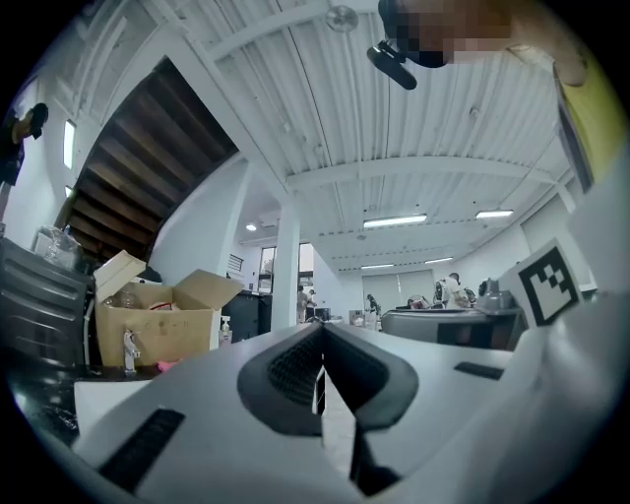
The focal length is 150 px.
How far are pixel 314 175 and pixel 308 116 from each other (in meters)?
0.737

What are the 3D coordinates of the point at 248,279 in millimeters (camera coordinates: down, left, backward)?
(1398, 3469, -7042)

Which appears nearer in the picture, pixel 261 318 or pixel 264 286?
pixel 261 318

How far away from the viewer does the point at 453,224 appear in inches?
116.40

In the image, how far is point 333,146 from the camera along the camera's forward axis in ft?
5.053

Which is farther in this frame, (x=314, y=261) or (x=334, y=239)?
(x=314, y=261)

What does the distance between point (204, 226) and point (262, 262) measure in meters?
6.472

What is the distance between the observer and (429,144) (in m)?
1.344

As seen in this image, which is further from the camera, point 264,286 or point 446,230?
point 264,286

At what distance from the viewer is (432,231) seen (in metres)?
3.319

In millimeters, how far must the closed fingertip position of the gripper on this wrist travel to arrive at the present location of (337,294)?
5852

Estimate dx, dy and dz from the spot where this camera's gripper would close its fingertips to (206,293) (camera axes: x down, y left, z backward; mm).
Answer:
(217, 715, -690)

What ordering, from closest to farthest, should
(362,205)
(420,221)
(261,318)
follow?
(261,318) → (362,205) → (420,221)

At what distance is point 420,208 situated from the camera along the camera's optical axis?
8.367ft

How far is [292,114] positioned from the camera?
1171 millimetres

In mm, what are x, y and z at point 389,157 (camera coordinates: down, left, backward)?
(-1222, -928, -1623)

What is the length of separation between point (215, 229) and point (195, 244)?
290 mm

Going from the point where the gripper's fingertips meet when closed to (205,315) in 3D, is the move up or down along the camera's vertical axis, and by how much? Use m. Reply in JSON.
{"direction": "down", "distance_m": 0.275}

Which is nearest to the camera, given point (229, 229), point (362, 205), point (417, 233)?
point (229, 229)

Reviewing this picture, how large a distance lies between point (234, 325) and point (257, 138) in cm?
179.7

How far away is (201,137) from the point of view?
106.0cm

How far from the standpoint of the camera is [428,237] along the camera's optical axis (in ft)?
11.872

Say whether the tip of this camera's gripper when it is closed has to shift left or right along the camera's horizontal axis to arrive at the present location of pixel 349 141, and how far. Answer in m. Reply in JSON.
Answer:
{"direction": "right", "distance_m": 0.365}

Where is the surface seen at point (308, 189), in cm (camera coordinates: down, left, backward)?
(-97.4, 13.7, -222.8)

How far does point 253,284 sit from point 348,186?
653.4 cm

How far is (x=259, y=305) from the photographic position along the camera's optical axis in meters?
1.715

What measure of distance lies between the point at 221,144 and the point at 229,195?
63.9 centimetres
